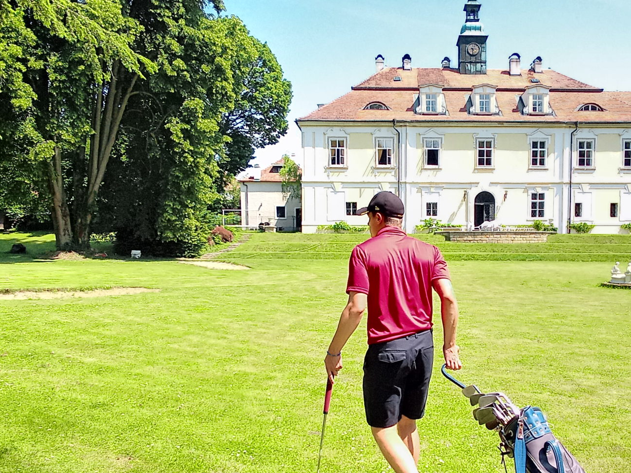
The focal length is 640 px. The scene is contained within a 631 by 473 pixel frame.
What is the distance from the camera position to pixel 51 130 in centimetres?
2451

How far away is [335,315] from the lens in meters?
13.0

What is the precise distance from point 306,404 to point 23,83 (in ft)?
65.4

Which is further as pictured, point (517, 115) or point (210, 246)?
point (517, 115)

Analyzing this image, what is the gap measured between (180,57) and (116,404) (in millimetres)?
22259

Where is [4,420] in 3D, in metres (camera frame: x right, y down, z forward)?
(-2.83, 1.72, 6.30)

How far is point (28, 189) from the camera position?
94.2 ft

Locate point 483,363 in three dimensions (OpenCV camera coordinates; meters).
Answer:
(2.30, 1.74, 8.44)

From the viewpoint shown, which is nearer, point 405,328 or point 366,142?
point 405,328

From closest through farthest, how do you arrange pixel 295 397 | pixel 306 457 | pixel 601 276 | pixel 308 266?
1. pixel 306 457
2. pixel 295 397
3. pixel 601 276
4. pixel 308 266

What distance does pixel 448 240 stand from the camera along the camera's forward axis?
126 ft

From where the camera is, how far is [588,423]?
5.89 meters

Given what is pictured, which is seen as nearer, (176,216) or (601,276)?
(601,276)

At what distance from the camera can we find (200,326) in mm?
11383

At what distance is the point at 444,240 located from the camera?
1512 inches

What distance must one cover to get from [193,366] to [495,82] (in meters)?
47.2

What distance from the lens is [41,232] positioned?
45430mm

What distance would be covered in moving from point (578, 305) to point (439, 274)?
11.9 meters

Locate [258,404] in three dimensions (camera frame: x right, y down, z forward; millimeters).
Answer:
(-576, 1788, 6792)

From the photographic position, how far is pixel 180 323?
11.7 metres

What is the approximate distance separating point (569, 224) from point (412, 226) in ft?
38.3

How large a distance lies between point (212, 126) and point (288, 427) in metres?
22.6

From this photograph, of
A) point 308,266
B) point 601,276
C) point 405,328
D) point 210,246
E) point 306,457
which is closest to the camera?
point 405,328
